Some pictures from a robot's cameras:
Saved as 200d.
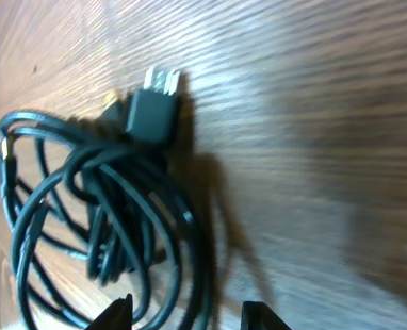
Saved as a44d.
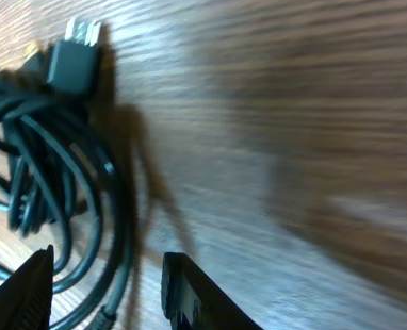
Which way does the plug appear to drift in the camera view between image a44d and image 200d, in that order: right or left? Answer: right
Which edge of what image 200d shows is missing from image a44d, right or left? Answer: left
